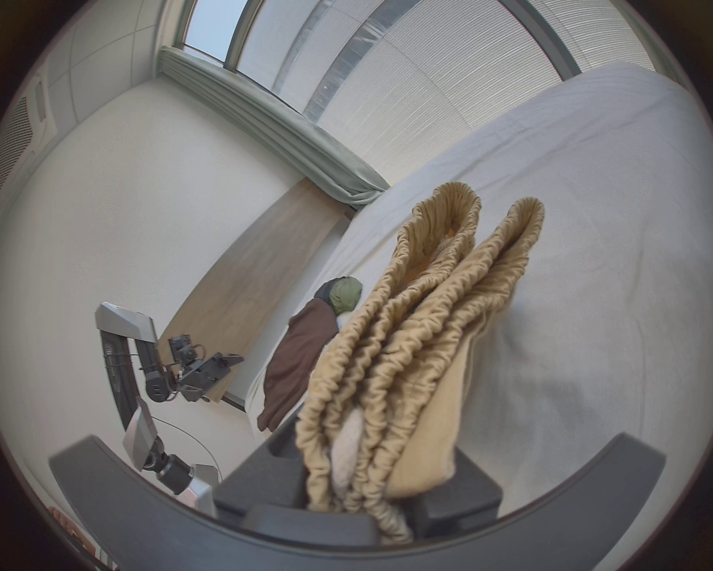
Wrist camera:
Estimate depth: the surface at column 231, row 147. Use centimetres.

102.4 centimetres.

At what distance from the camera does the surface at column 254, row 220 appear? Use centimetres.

102.6 centimetres from the camera.

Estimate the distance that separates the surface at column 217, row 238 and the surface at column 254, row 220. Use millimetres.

Looks like 244 millimetres.

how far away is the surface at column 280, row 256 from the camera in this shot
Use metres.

Roughly 1.039 metres from the viewpoint.

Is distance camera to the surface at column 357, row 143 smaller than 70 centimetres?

Nope.

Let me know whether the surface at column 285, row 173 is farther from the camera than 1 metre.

Yep.

